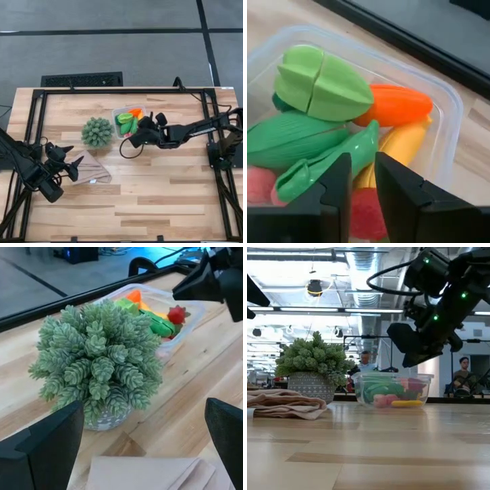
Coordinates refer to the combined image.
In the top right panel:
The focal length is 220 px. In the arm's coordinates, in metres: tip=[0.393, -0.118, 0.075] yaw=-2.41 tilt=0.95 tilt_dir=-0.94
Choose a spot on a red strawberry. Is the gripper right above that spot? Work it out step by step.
Red strawberry: pixel (366, 213)
Spot straight below the gripper: (339, 204)
Error right in the image ~ 0.011 m
Error up in the image ~ -0.016 m
Image right, in the arm's axes = (cos(yaw), sin(yaw)) = (cos(-2.41), sin(-2.41)) = (-0.744, -0.668)
Image up, in the arm's axes = (-sin(yaw), cos(yaw)) = (0.668, -0.744)
Move = error right * image right + error up * image up = 0.011 * (-0.744, -0.668) + (-0.016) * (0.668, -0.744) = (-0.019, 0.005) m
Target = tip + move = (0.393, -0.118) + (-0.019, 0.005) = (0.374, -0.113) m
Distance to move = sqrt((-0.019)**2 + 0.005**2) = 0.01965 m
Lined up (within 0.02 m)? 0.01965 < 0.02, so yes
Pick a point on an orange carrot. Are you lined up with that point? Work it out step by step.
Orange carrot: pixel (399, 107)
Spot straight below the gripper: (339, 204)
Error right in the image ~ 0.041 m
Error up in the image ~ 0.062 m
Image right, in the arm's axes = (cos(yaw), sin(yaw)) = (cos(-2.41), sin(-2.41)) = (-0.744, -0.668)
Image up, in the arm's axes = (-sin(yaw), cos(yaw)) = (0.668, -0.744)
Move = error right * image right + error up * image up = 0.041 * (-0.744, -0.668) + 0.062 * (0.668, -0.744) = (0.011, -0.074) m
Target = tip + move = (0.393, -0.118) + (0.011, -0.074) = (0.404, -0.192) m
Distance to move = sqrt(0.011**2 + (-0.074)**2) = 0.075 m
Lined up (within 0.02 m)? 0.075 >= 0.02, so no
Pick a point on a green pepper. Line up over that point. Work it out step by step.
Green pepper: pixel (318, 85)
Spot straight below the gripper: (339, 204)
Error right in the image ~ -0.025 m
Error up in the image ~ 0.063 m
Image right, in the arm's axes = (cos(yaw), sin(yaw)) = (cos(-2.41), sin(-2.41)) = (-0.744, -0.668)
Image up, in the arm's axes = (-sin(yaw), cos(yaw)) = (0.668, -0.744)
Move = error right * image right + error up * image up = -0.025 * (-0.744, -0.668) + 0.063 * (0.668, -0.744) = (0.061, -0.030) m
Target = tip + move = (0.393, -0.118) + (0.061, -0.030) = (0.454, -0.148) m
Distance to move = sqrt(0.061**2 + (-0.030)**2) = 0.068 m
Lined up already (within 0.02 m)? 0.068 >= 0.02, so no
